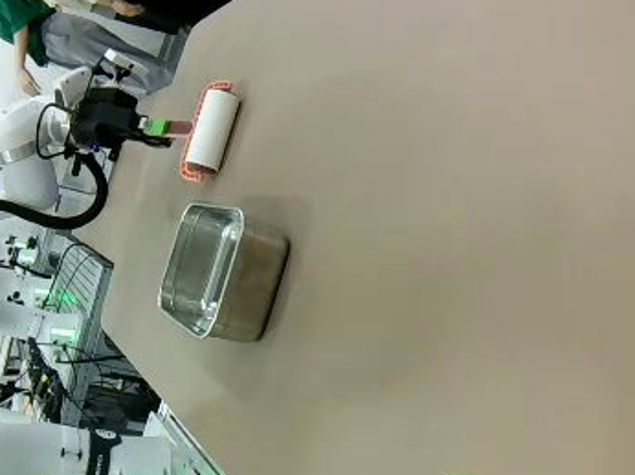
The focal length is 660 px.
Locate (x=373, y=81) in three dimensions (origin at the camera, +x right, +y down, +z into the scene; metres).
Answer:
(0.050, -0.139, 0.580)

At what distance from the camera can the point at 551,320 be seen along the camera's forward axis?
13.59 inches

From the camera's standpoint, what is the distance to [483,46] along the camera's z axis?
1.515ft

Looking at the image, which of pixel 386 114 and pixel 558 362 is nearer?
pixel 558 362

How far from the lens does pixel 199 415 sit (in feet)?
2.24

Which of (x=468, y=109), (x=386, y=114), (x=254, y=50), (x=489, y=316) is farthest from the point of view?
(x=254, y=50)

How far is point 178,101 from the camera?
1120 mm

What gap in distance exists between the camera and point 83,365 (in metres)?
2.07

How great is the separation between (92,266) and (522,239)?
2.07 meters

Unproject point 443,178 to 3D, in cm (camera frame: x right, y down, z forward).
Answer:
(8.8, -4.2, 46.0)

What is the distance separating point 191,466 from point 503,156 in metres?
0.78

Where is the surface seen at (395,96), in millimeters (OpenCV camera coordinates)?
(65, -118, 543)

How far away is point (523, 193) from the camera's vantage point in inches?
15.38

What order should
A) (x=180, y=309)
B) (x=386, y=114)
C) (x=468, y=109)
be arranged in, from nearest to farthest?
(x=468, y=109), (x=386, y=114), (x=180, y=309)

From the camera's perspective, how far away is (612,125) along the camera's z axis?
1.135 feet

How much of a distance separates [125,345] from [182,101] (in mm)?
422

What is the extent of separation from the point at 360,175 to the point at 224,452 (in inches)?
11.46

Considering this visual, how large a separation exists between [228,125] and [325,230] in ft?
1.02

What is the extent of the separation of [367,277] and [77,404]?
1804 millimetres

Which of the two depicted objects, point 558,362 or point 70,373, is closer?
point 558,362

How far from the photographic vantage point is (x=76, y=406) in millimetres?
2020

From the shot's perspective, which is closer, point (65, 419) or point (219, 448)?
point (219, 448)

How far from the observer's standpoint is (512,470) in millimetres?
332
